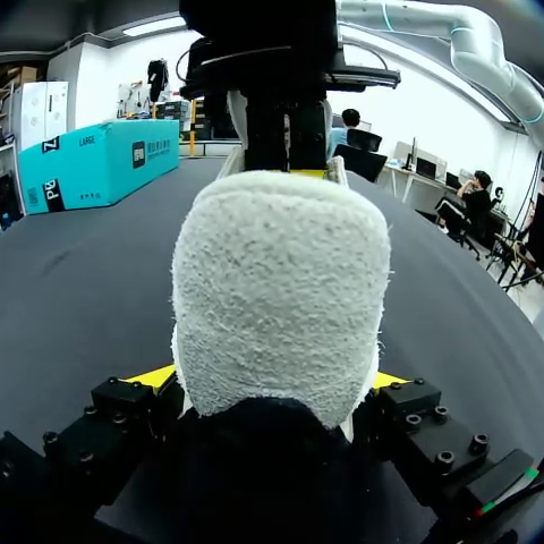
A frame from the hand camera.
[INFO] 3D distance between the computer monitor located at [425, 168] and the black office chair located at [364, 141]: 1875 mm
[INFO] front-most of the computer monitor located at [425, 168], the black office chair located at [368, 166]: The black office chair
